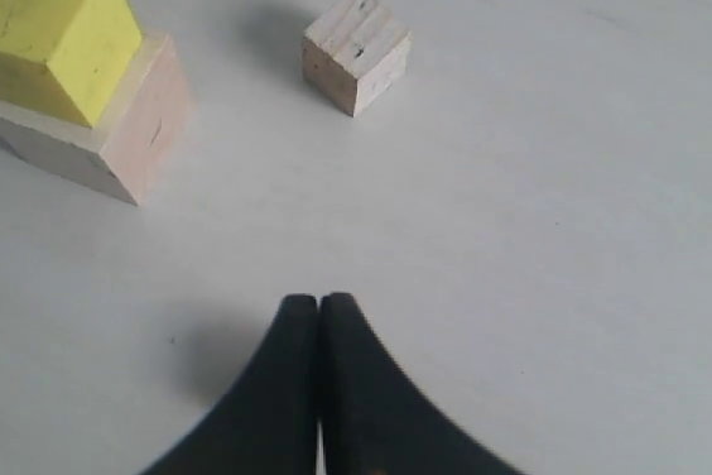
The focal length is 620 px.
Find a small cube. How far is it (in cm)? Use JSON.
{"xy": [356, 46], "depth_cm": 37.6}
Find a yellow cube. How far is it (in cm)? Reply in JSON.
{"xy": [39, 22], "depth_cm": 27.5}
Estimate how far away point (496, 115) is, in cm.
41.2
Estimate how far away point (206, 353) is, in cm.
35.4
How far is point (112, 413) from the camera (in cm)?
34.2
